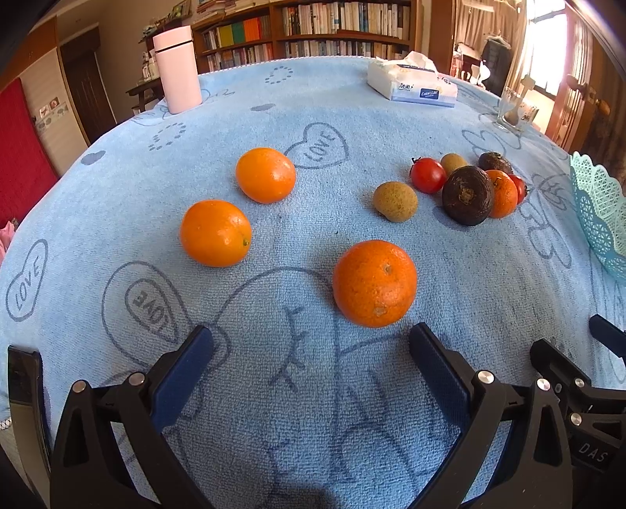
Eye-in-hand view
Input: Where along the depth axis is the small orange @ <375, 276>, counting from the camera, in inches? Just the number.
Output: 3.6
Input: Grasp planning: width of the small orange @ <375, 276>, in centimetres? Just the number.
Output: 3.7
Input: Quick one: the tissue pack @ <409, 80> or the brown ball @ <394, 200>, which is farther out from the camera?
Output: tissue pack
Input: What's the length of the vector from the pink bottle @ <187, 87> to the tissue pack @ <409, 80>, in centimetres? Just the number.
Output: 34.4
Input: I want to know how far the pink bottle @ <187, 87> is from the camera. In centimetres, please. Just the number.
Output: 28.4
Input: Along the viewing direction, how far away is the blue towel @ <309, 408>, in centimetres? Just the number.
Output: 8.7
